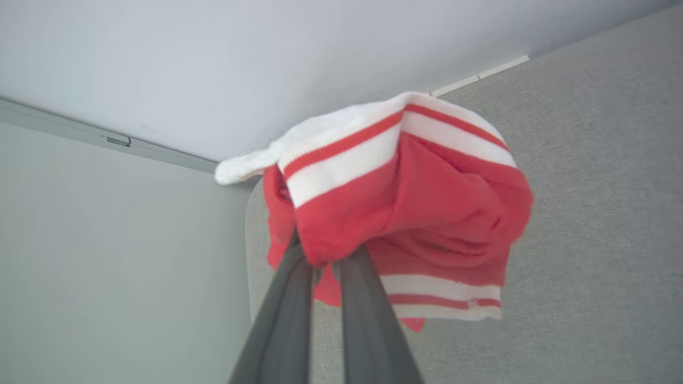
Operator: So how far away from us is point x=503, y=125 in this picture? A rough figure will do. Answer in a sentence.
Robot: It's 29 cm away.
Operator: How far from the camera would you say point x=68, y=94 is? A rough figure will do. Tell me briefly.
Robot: 35 cm from the camera.
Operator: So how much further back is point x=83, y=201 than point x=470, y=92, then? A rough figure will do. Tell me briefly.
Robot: Approximately 5 cm.
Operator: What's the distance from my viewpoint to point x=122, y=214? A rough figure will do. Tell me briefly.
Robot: About 41 cm from the camera.
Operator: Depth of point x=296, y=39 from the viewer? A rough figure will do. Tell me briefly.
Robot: About 35 cm from the camera.
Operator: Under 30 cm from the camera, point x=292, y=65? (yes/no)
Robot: No
